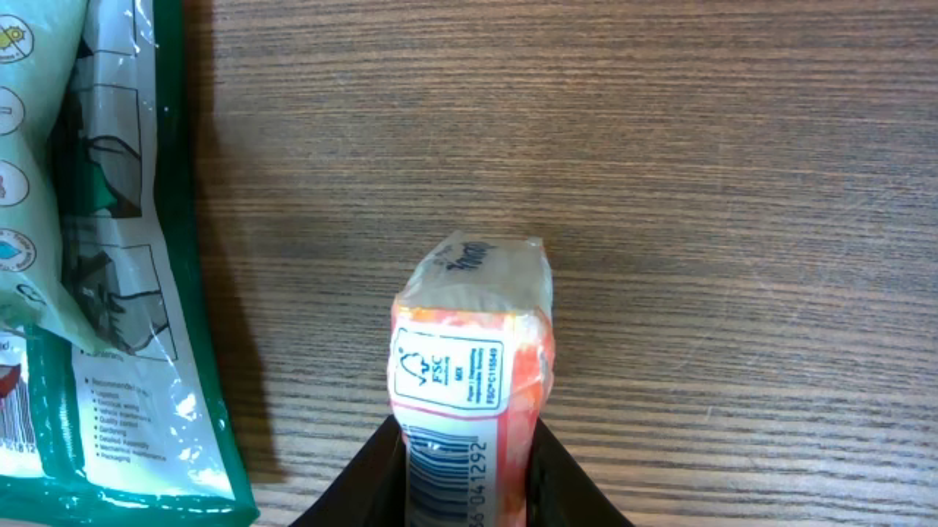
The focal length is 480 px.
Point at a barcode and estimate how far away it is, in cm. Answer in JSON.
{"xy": [447, 477], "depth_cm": 7.6}
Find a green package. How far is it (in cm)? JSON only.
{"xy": [119, 451], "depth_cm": 17.3}
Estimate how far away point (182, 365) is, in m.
0.155
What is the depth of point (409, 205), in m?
0.151
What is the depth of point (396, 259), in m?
0.156
